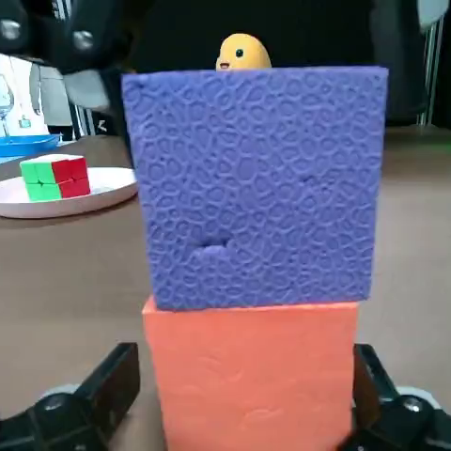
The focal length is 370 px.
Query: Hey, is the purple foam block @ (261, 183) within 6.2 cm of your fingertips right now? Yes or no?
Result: No.
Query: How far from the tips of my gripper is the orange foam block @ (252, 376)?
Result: I estimate 1.9 in.
